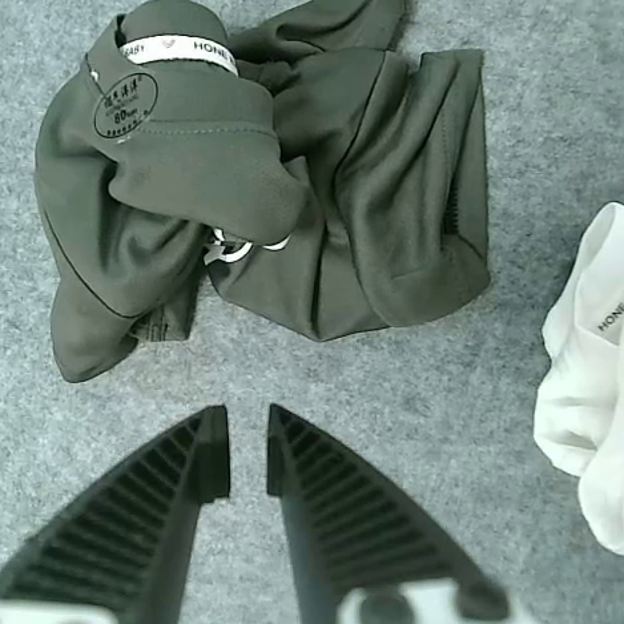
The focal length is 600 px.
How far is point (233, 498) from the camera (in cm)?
24.0
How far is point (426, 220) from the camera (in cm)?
21.0
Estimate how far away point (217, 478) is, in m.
0.125
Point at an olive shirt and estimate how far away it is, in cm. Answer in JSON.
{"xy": [341, 151], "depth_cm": 21.5}
